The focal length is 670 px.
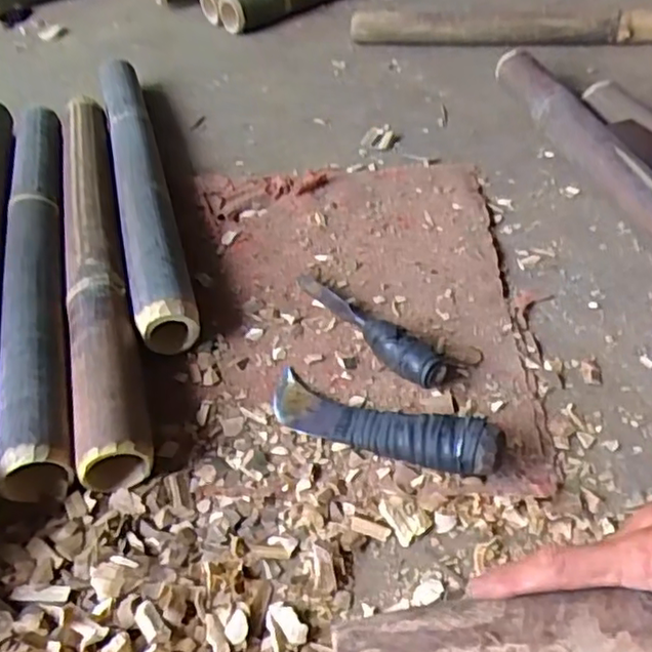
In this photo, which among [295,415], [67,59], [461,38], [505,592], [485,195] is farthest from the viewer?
[67,59]

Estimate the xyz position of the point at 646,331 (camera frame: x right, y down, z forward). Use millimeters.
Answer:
(302, 5, 630)

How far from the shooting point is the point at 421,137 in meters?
0.91

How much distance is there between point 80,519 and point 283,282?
311mm

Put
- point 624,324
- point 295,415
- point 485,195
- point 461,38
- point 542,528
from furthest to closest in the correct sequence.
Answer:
1. point 461,38
2. point 485,195
3. point 624,324
4. point 295,415
5. point 542,528

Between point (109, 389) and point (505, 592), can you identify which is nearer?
point (505, 592)

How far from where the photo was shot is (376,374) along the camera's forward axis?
0.61 meters

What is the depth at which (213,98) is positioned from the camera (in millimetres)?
1073

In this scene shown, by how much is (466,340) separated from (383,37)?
0.72 meters

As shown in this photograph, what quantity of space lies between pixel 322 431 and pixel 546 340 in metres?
0.24

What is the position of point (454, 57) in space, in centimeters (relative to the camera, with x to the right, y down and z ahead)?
(20.9, -43.6, 108.8)

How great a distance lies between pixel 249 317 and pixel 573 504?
34.4 centimetres

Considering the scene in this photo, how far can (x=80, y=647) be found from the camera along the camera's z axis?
43.4 cm

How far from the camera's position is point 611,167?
0.73 m

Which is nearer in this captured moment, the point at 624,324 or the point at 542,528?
the point at 542,528

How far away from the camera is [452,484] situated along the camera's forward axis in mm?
523

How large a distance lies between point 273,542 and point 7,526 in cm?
20.5

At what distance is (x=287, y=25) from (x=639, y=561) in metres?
1.20

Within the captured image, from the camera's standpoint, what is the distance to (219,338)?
65.0 cm

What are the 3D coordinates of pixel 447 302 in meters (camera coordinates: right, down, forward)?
(0.121, -0.023, 0.669)

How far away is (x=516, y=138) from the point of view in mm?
868

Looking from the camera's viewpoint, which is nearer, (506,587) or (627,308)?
(506,587)

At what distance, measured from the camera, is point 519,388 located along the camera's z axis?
59.1 centimetres
